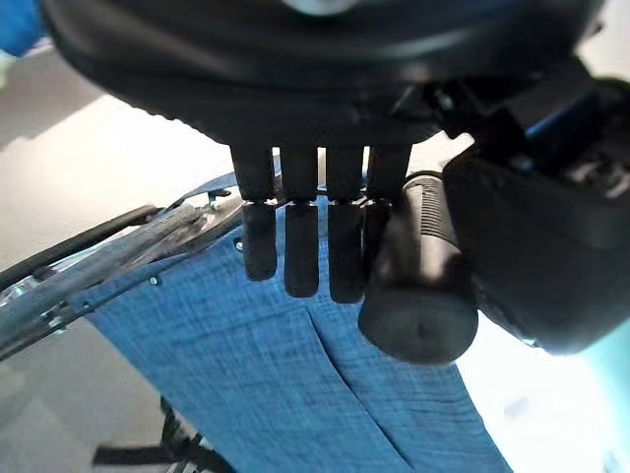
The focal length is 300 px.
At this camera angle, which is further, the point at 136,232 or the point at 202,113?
the point at 136,232

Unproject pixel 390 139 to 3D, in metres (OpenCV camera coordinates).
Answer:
(0.015, -0.026, 0.071)

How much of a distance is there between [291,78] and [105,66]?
1.27 inches

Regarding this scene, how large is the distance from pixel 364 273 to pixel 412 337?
0.101ft

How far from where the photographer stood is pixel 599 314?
0.158 ft

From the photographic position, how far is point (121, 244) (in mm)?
259

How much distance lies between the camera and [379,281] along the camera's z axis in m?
0.069

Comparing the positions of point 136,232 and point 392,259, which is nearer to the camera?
point 392,259

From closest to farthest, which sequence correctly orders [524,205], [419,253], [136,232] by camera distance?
[524,205], [419,253], [136,232]

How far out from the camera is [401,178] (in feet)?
0.314

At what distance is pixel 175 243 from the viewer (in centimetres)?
24.8

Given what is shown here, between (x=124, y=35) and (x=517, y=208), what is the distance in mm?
68

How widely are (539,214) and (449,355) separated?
0.114 ft

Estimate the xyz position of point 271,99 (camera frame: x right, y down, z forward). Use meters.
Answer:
(-0.011, -0.029, 0.059)

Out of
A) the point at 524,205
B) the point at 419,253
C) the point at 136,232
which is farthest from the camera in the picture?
the point at 136,232

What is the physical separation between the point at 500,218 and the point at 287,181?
0.220 ft

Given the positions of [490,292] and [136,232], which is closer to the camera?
[490,292]

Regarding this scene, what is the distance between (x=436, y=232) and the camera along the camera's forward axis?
0.074 metres

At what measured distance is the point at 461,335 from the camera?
0.063 metres

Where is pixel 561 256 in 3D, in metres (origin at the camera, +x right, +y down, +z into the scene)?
(0.037, 0.001, 0.048)

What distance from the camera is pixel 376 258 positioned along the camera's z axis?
7.9 centimetres

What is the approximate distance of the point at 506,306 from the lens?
0.062 metres
